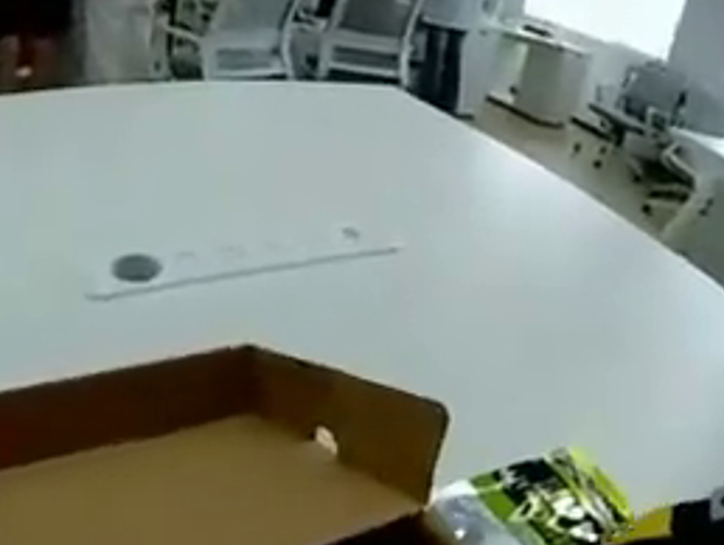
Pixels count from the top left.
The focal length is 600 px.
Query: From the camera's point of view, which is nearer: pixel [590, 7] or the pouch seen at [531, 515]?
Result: The nearer one is the pouch seen at [531, 515].
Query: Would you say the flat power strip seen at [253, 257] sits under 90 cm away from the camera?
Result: Yes
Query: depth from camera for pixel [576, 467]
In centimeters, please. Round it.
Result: The depth is 36 cm.
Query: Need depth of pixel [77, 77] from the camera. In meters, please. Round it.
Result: About 2.44 m.
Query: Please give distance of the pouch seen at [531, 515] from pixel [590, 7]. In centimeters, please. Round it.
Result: Looks like 559 cm.
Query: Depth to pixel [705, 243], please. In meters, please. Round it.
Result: Estimated at 2.59 m.
